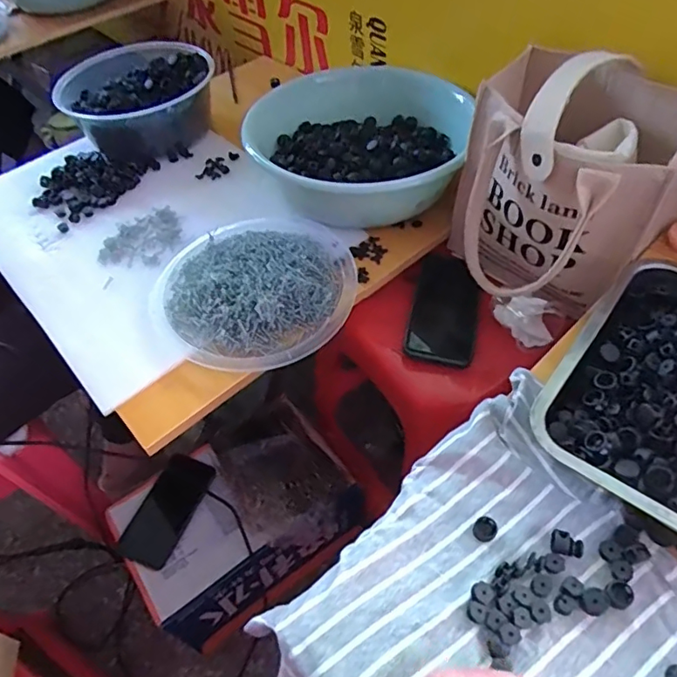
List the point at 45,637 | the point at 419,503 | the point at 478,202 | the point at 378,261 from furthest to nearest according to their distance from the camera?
the point at 45,637 → the point at 378,261 → the point at 478,202 → the point at 419,503

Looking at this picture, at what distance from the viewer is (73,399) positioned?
109.1cm

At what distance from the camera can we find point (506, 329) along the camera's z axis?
61.5 cm

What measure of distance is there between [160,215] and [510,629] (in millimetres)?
621

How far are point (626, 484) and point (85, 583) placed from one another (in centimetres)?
91.3

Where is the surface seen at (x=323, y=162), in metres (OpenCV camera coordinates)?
(-0.019, -0.223, 0.681)

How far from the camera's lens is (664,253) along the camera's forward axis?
57.8 centimetres

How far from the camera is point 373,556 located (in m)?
0.402

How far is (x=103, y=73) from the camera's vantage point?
2.768ft

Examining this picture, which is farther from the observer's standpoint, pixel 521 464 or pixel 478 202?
pixel 478 202

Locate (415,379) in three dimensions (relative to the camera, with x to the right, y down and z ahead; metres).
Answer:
(0.090, 0.047, 0.627)

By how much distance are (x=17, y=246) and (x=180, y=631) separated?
0.559 meters

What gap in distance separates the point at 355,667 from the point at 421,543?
9.5cm

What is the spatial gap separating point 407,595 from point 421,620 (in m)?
0.019

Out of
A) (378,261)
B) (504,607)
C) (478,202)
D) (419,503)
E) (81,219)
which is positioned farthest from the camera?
(81,219)

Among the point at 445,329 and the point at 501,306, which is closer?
the point at 501,306

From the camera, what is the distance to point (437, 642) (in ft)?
1.201

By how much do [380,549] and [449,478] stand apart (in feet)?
0.266

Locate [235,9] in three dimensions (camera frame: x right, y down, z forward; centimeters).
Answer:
(-19.7, -62.9, 102.8)

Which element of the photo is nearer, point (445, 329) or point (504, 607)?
point (504, 607)

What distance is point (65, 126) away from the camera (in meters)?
1.078

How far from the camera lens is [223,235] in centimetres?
68.4

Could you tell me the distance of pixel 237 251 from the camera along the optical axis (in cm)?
64.6
